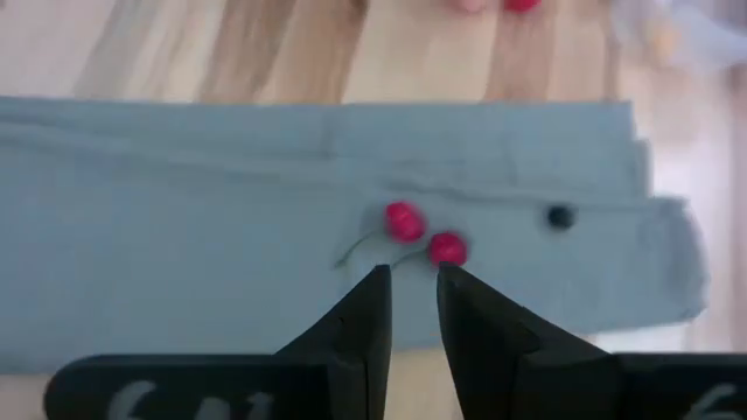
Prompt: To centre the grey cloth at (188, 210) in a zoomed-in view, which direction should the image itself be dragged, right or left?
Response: right

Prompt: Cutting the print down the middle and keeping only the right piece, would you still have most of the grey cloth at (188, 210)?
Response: no

